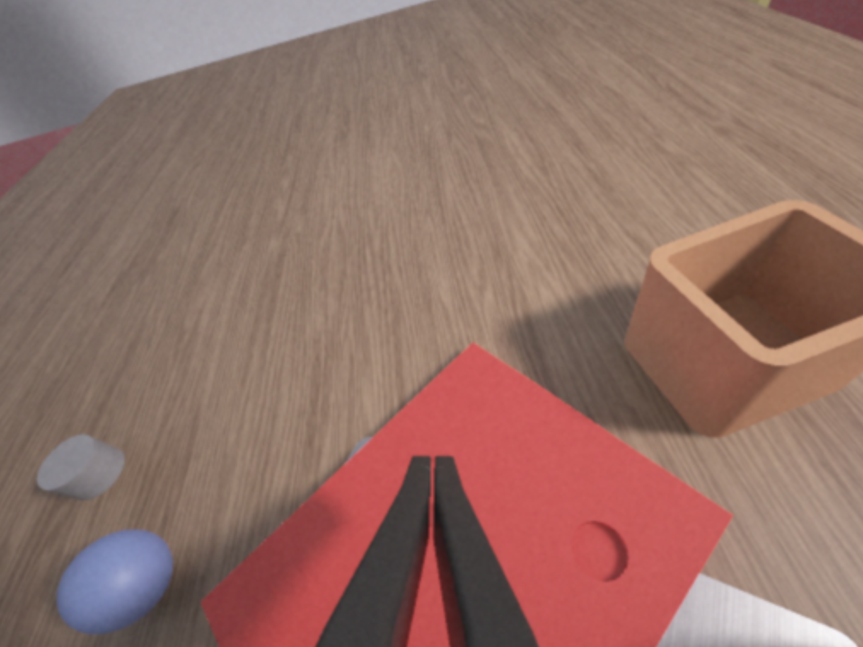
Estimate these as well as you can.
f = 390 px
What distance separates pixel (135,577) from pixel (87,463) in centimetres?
9.6
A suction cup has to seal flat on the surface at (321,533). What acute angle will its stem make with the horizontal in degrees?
90
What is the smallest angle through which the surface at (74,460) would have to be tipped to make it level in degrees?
0
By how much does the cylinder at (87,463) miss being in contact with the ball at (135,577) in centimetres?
5.7
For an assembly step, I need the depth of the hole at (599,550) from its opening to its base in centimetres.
0.5
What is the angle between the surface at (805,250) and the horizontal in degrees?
90
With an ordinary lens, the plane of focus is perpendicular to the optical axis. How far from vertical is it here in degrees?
49
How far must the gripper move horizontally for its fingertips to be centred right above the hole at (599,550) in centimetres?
6.4
